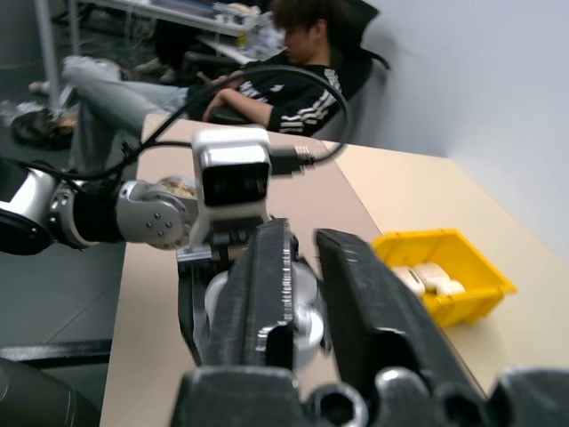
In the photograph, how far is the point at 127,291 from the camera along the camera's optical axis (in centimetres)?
37.7

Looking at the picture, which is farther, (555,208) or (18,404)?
(555,208)

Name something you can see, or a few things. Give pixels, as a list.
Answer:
- person [266, 79]

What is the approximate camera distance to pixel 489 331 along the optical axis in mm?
464

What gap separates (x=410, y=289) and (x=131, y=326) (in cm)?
34.3

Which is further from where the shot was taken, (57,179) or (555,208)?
(555,208)

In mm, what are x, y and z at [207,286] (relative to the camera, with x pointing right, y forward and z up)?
(-43, 208, -44)

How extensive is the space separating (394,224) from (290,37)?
31.11 inches

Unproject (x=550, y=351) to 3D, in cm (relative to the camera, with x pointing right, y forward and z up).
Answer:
(36.3, 46.3, -18.7)

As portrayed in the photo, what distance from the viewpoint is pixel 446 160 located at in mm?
943

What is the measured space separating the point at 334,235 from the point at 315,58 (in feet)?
3.886

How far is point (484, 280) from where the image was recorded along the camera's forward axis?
0.465 metres

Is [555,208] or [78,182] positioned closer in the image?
[78,182]

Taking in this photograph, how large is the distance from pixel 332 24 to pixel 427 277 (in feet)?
2.997

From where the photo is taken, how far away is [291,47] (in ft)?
3.764

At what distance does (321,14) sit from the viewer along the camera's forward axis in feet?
3.524

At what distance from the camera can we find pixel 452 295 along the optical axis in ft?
1.280

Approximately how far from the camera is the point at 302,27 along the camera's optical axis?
1088 millimetres
